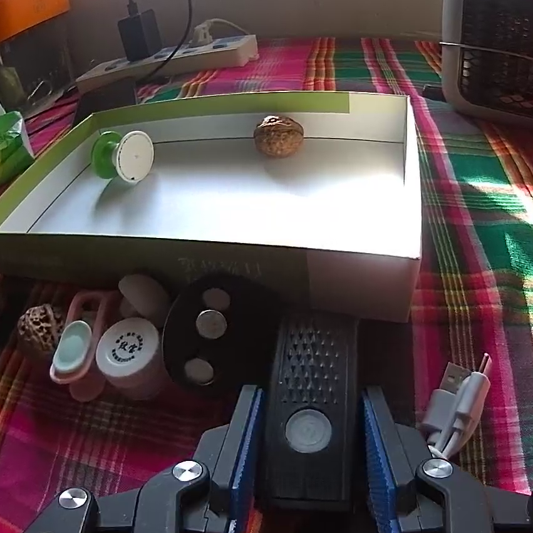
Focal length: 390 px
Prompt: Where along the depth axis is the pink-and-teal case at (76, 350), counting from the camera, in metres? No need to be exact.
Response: 0.12 metres

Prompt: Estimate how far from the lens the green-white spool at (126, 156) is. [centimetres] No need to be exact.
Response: 21 centimetres

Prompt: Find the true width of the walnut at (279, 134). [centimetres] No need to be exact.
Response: 3 centimetres

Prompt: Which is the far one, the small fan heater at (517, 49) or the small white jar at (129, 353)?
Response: The small fan heater

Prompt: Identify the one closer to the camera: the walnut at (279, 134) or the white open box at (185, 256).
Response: The white open box

